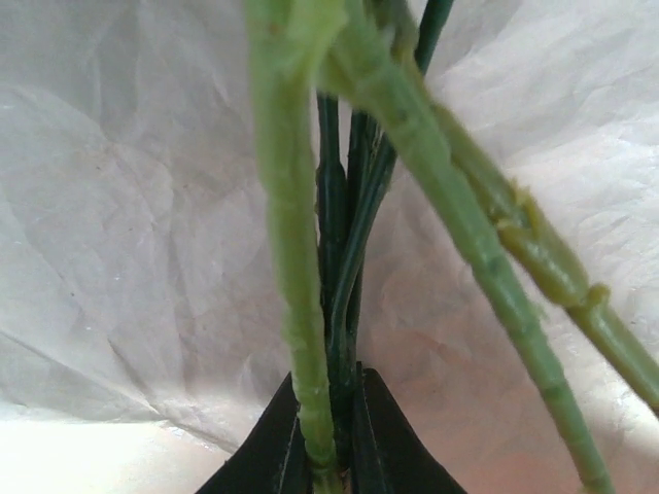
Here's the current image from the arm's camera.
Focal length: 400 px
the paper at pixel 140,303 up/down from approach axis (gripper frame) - Up: 3cm
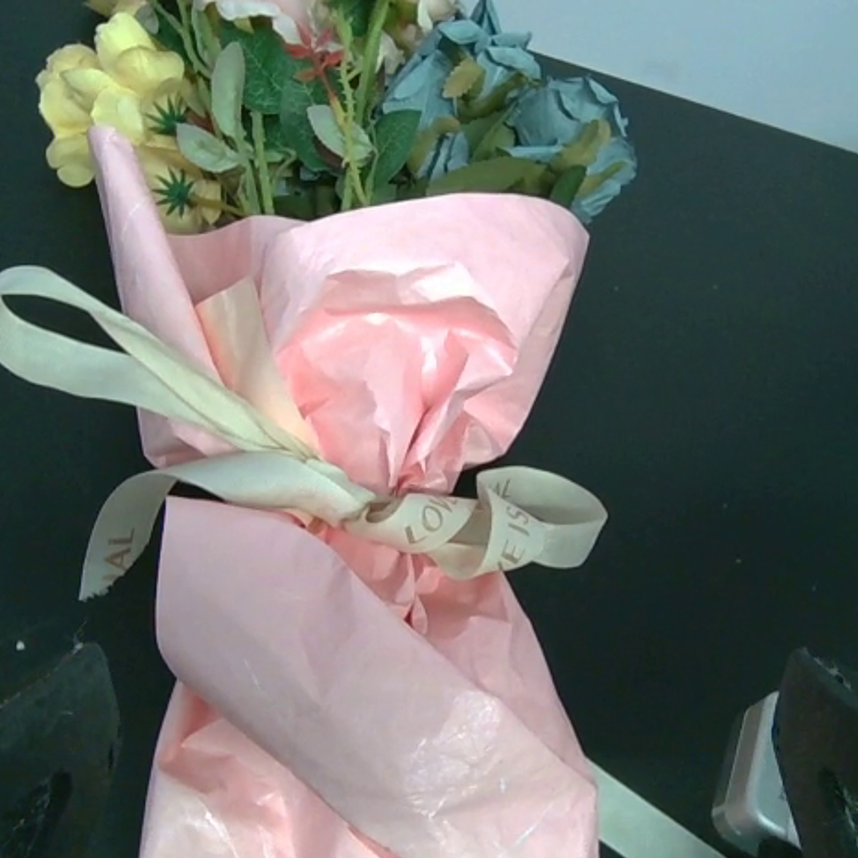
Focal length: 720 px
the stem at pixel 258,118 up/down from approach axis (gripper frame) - Up: 7cm
